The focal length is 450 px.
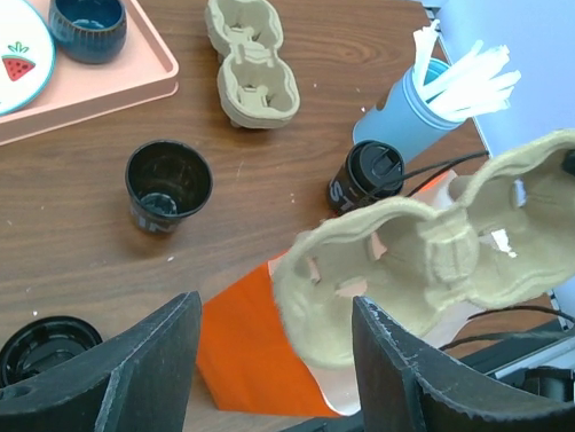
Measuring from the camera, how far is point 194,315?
13.9 centimetres

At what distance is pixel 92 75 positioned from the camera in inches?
22.46

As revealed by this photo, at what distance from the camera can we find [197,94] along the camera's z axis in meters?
0.644

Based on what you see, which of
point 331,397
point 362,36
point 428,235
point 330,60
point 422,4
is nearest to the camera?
point 428,235

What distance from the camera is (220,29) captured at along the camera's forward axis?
2.035ft

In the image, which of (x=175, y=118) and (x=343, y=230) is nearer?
(x=343, y=230)

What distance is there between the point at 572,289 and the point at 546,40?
0.464m

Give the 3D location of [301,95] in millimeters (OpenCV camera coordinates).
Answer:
(23, -192, 723)

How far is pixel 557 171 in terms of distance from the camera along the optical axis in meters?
0.270

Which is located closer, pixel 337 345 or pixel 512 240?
pixel 337 345

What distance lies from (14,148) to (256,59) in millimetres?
322

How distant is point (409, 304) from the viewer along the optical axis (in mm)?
276

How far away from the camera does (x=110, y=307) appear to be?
491 millimetres

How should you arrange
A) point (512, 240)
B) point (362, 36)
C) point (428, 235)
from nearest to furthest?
point (428, 235), point (512, 240), point (362, 36)

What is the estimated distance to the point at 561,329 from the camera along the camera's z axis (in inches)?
30.87

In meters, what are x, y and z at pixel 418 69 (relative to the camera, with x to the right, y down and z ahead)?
(0.178, -0.198, 0.605)

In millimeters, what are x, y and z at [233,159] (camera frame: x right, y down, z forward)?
(-75, -77, 626)

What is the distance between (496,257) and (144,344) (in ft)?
0.853

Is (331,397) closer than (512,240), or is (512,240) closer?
(331,397)

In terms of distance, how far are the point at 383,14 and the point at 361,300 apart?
889mm

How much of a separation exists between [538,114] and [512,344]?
1.437 feet

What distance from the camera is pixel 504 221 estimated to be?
0.295 meters

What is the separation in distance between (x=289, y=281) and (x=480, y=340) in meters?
0.569
